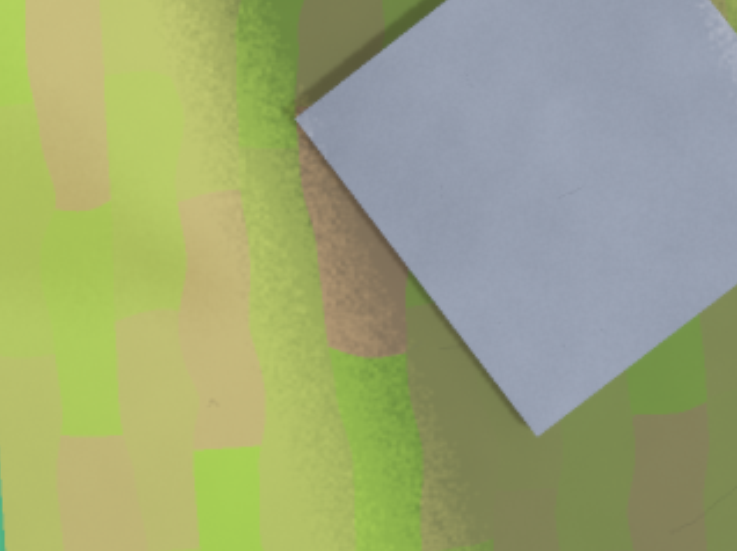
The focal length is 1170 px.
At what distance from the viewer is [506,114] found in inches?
8.86

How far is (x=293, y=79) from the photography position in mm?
237

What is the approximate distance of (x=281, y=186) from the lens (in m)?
0.238

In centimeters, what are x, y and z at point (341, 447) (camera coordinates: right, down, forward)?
(-0.5, 3.4, 23.9)

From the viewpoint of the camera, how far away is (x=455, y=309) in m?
0.229

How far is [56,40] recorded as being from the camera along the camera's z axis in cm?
24.4

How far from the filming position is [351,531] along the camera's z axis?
24.0 cm

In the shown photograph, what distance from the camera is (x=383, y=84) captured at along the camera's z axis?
0.750 ft

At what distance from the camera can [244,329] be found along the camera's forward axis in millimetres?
241
